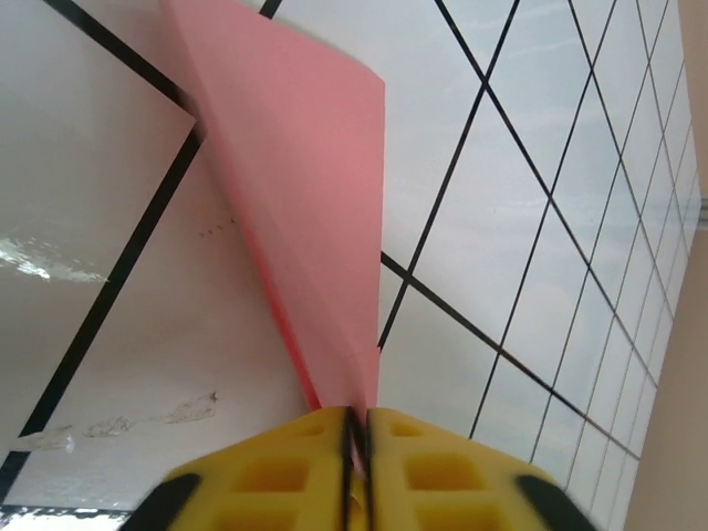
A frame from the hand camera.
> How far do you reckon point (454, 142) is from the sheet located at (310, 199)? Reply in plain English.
I'd say 83 millimeters.
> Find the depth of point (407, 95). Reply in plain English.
It's about 165 millimeters away.
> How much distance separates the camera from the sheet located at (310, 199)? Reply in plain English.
140 millimeters from the camera.
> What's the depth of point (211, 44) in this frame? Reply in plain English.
Approximately 111 millimeters.
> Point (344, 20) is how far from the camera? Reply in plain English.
Maybe 140 millimeters.
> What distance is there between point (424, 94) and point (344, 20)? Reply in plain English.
46 millimeters
